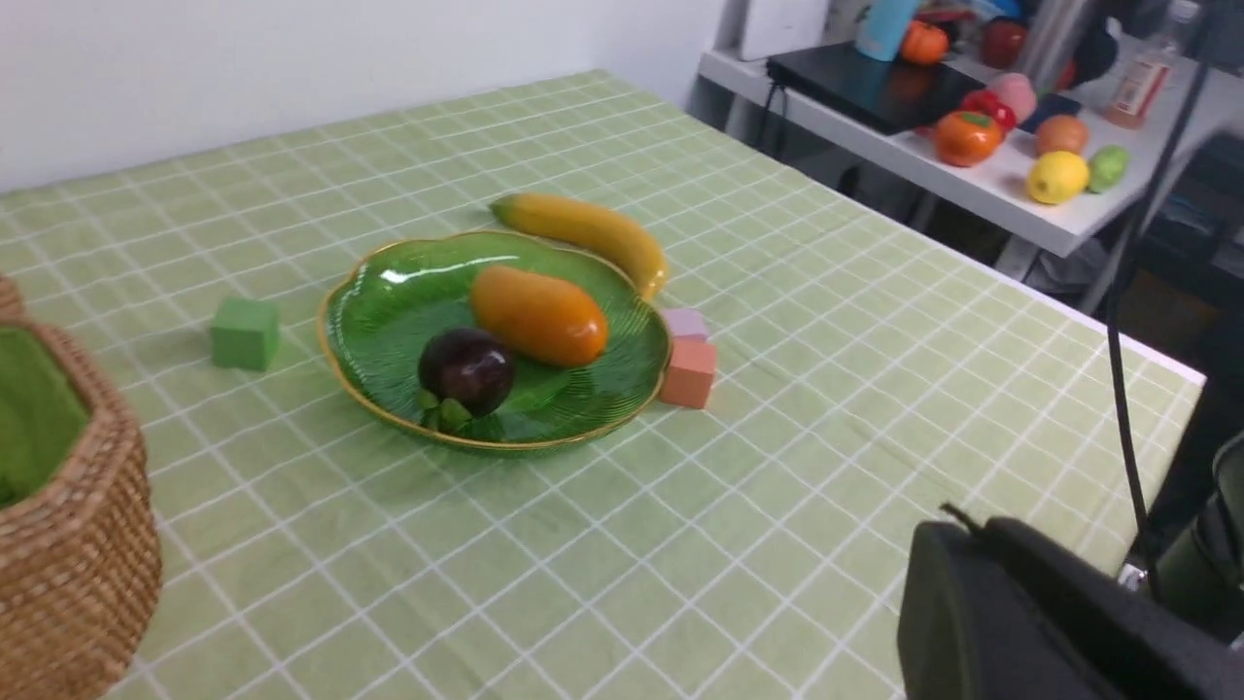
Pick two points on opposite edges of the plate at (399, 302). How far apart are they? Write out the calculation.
Physical size ~ 24.8 cm
Edges: (325, 296), (659, 387)
Size in pixels = sqrt((659 - 325)**2 + (387 - 296)**2) = 346 px
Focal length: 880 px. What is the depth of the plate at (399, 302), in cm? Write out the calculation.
Depth = focal length * physical size / size in pixels = 880 * 24.8 / 346 = 63.1 cm
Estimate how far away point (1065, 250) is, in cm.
107.4
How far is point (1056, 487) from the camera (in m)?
0.693
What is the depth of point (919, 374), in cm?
77.8
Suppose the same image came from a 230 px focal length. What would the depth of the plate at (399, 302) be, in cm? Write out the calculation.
Depth = focal length * physical size / size in pixels = 230 * 24.8 / 346 = 16.5 cm
